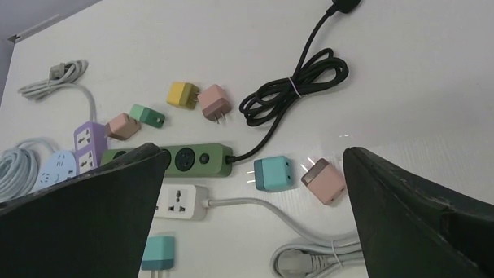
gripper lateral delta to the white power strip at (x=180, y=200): Left by 11.2 centimetres
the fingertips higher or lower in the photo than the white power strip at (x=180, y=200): Higher
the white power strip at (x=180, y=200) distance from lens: 46.5 centimetres
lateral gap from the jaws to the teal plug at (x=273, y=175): Right by 2.3 centimetres
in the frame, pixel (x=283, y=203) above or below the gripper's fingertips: Below
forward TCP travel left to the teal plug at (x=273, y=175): 12.3 centimetres
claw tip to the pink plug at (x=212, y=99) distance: 36.1 centimetres
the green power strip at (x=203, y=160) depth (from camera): 47.0 centimetres
